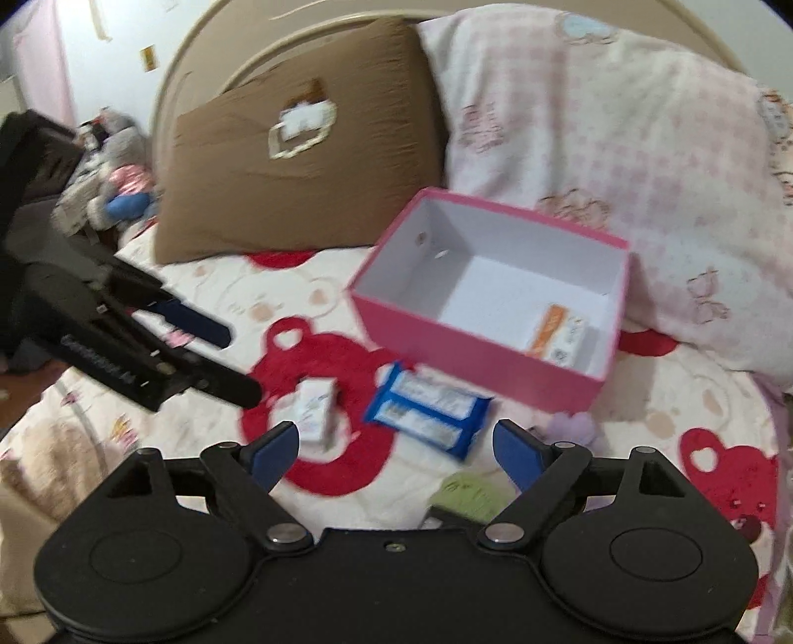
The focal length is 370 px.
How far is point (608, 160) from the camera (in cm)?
34.9
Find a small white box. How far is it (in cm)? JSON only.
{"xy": [317, 408], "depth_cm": 42.0}
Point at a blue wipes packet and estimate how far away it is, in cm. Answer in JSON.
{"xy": [428, 408], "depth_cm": 40.0}
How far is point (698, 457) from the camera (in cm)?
30.4
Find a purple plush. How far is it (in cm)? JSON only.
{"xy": [575, 428], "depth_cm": 33.0}
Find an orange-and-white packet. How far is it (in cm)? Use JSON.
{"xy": [560, 337], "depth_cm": 40.1}
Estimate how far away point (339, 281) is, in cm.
55.4
